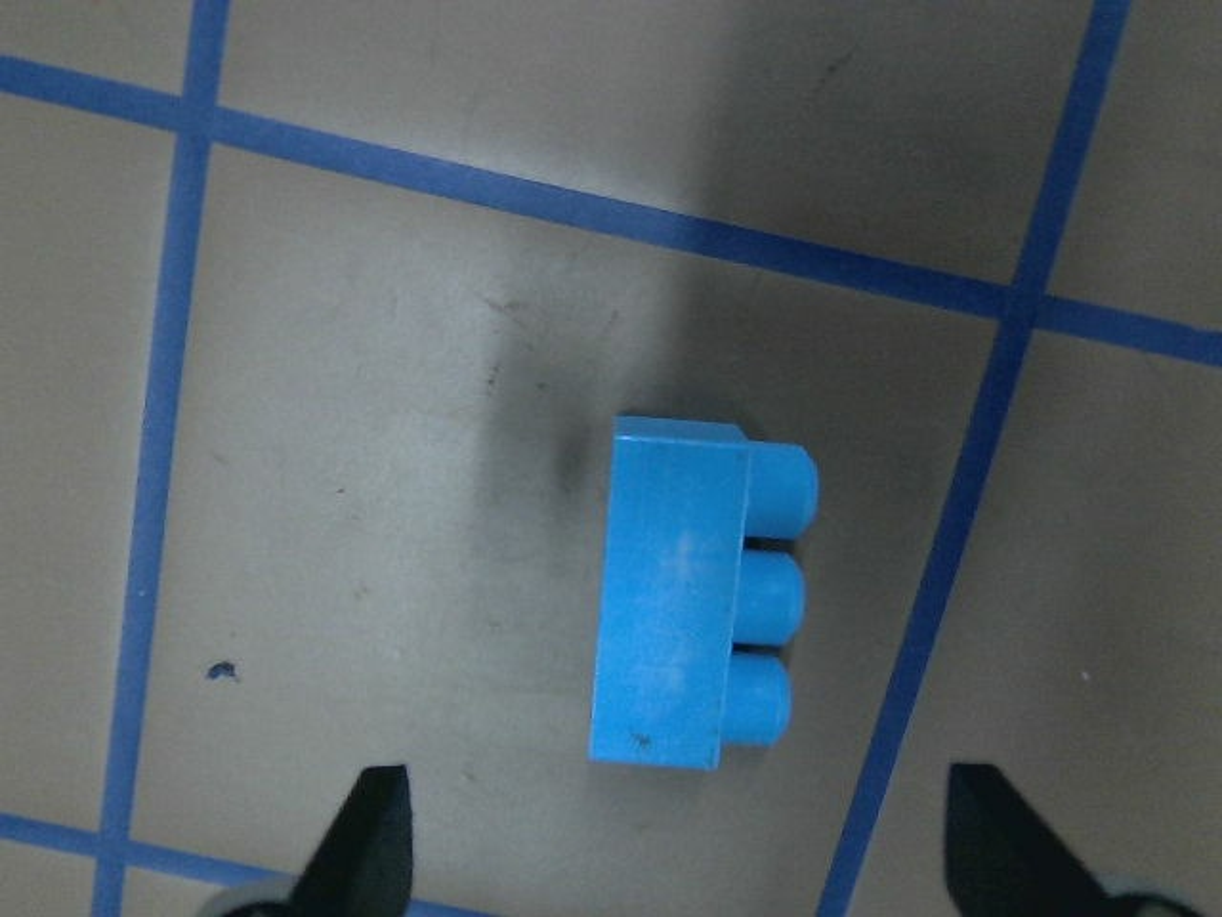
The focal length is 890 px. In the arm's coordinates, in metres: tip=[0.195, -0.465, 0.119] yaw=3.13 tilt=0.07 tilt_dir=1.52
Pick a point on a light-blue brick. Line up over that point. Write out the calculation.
Light-blue brick: pixel (697, 593)
Where the gripper would land: (664, 617)
Offset right in the image ≈ 0.009 m
Offset up in the image ≈ 0.007 m
Image right, in the arm's axes = (cos(yaw), sin(yaw)) = (cos(3.13), sin(3.13)) = (-1.000, 0.012)
Image up, in the arm's axes = (-sin(yaw), cos(yaw)) = (-0.012, -1.000)
Move = offset right * image right + offset up * image up = 0.009 * (-1.000, 0.012) + 0.007 * (-0.012, -1.000) = (-0.009, -0.007) m
Target = tip + move = (0.195, -0.465) + (-0.009, -0.007) = (0.186, -0.472) m
Length of the move = sqrt((-0.009)^2 + (-0.007)^2) = 0.011 m
Lined up before the move (within 0.02 m)? 0.011 < 0.02, so yes
